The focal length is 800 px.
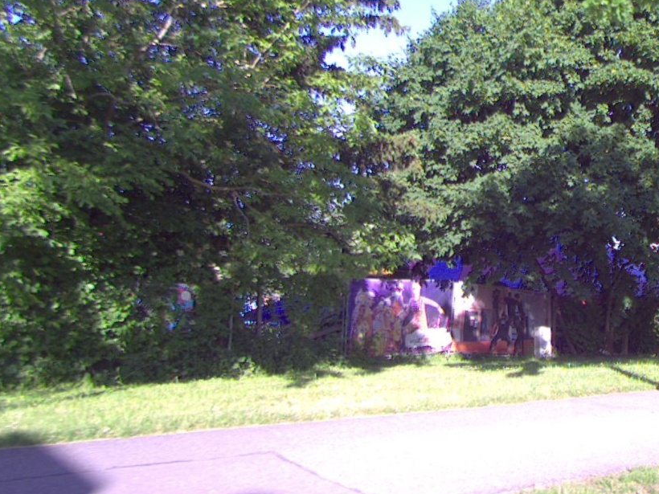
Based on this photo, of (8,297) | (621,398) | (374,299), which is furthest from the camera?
(374,299)

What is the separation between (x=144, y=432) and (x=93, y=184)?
553cm

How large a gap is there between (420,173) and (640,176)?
17.6 feet

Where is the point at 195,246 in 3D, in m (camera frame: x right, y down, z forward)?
(-2.32, 0.00, 15.12)

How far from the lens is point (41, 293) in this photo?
1369 centimetres

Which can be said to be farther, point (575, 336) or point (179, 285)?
point (575, 336)

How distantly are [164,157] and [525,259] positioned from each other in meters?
8.84

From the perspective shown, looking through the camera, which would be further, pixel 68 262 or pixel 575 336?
pixel 575 336

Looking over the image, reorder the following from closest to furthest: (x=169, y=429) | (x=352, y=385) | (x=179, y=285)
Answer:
(x=169, y=429) < (x=352, y=385) < (x=179, y=285)

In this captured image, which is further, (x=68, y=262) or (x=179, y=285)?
(x=179, y=285)

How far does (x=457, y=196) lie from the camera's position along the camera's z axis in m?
17.6

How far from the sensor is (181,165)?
1637 cm

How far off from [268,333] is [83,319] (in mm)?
3175

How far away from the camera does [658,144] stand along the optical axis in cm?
1949

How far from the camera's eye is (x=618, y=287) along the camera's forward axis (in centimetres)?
2259

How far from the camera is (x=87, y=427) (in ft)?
23.7

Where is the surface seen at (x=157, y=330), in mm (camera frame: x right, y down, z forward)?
(-2850, 1400, 14453)

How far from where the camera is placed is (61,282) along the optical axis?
13.7 m

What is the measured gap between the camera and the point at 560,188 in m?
17.6

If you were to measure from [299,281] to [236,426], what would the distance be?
9150mm

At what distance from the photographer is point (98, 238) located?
1381cm

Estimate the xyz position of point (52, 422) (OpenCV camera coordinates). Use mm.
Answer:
(-2332, 1473, 7391)

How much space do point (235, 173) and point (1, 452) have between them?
33.9 ft
